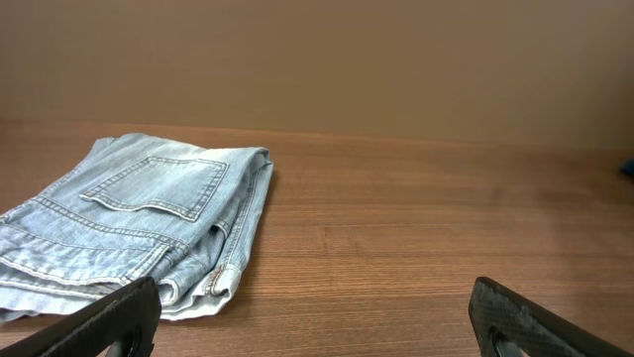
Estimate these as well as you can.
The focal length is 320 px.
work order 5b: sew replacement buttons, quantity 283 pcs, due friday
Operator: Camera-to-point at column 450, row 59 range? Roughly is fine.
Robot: approximately 58 centimetres
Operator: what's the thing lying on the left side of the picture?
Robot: a folded piece of light blue denim
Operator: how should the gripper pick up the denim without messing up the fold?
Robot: grip all the folded layers together and lift slowly so it doesn't come undone.
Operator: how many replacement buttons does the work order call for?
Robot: 283 pcs
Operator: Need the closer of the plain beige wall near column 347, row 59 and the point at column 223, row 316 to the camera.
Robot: the point at column 223, row 316
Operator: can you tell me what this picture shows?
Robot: a folded light blue denim garment sits on a brown wooden surface in front of a plain beige wall, with dark gripper fingers at the bottom edge.
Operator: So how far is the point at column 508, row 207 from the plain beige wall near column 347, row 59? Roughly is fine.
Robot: approximately 35 centimetres
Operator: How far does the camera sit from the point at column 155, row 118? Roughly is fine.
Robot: approximately 58 centimetres
